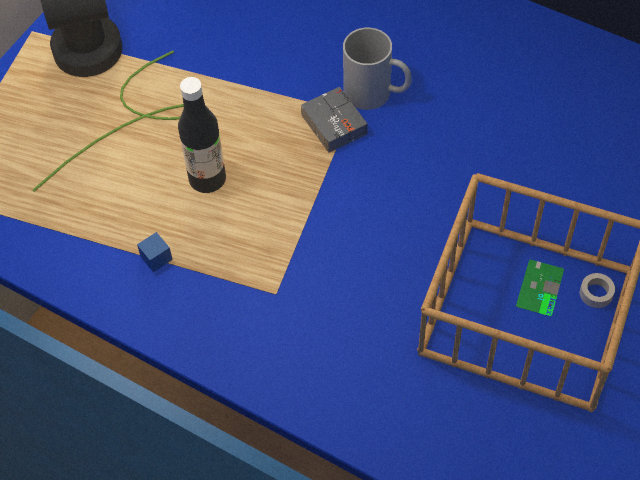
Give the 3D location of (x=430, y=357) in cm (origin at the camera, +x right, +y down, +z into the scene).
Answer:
(15.9, 16.9, 175.7)

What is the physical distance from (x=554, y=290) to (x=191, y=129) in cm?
59.0

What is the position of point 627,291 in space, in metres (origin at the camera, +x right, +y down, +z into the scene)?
(0.419, 0.070, 1.663)

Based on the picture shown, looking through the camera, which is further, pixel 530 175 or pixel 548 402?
pixel 530 175

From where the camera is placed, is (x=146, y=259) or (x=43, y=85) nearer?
(x=146, y=259)

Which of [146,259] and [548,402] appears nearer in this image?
[548,402]

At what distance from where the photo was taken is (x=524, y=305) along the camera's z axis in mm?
1808

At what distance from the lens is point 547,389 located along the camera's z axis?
172.2 cm

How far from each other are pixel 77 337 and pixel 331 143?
113.0 cm

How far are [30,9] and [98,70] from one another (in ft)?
1.227

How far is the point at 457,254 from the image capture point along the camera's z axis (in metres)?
1.843

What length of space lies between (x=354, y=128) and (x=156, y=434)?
0.645 metres

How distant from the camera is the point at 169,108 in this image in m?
2.015

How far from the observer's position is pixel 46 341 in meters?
1.522

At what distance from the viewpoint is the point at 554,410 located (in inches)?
67.68

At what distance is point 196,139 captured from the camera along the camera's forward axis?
1.810 m

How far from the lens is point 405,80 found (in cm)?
196.5
